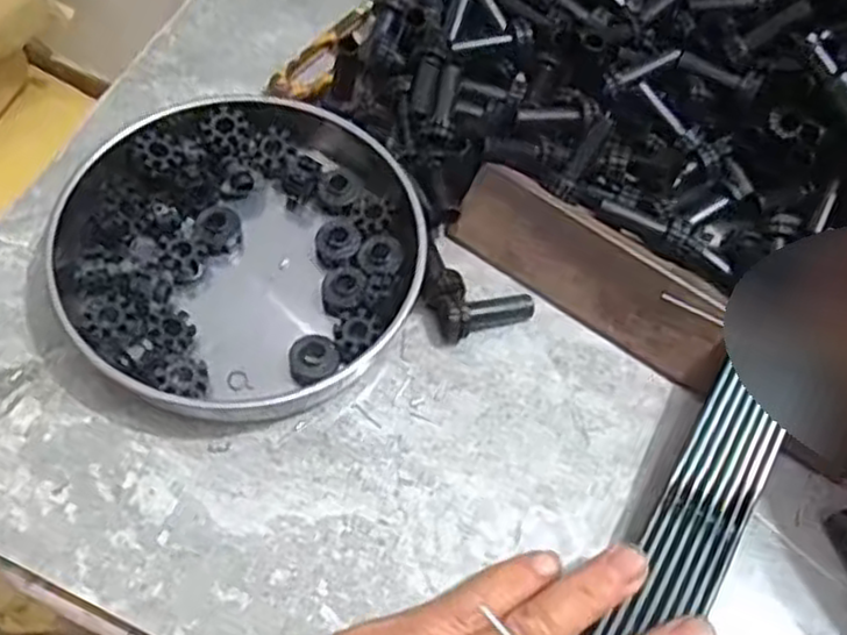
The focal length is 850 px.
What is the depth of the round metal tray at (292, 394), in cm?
33.8
